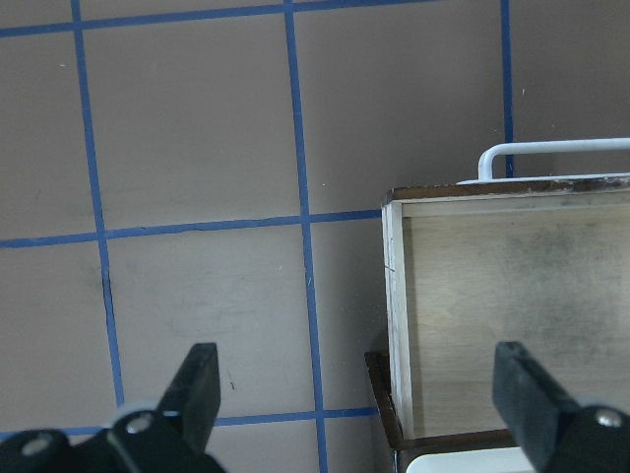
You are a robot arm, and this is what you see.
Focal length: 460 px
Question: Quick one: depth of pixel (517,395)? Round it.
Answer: Depth: 12 centimeters.

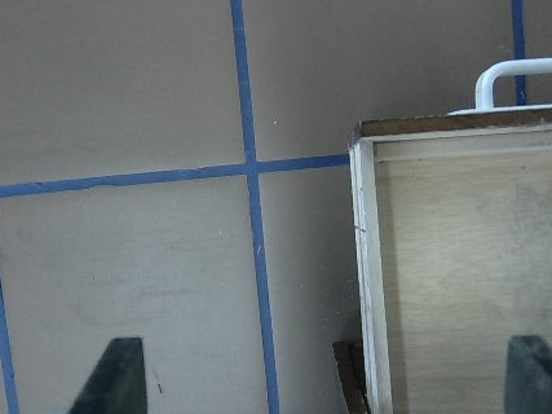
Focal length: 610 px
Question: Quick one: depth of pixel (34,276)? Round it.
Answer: Depth: 54 centimeters.

